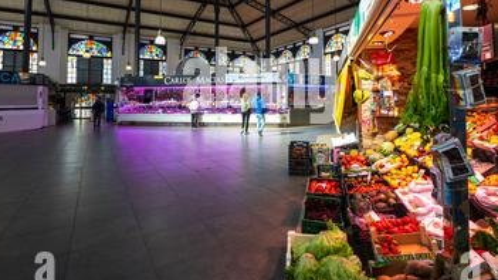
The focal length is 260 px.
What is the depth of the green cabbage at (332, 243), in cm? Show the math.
Edges: (304, 249), (352, 249)
Actual size ≈ 26.7 cm
Size in the image = 352 - 304 = 48 px
Depth = focal length × actual size / size in the image = 260 × 26.7 / 48 = 144.6 cm
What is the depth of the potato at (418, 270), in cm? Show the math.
Edges: (406, 268), (434, 269)
Actual size ≈ 13.8 cm
Size in the image = √((434 - 406)² + (269 - 268)²) = 28 px
Depth = focal length × actual size / size in the image = 260 × 13.8 / 28 = 128.1 cm
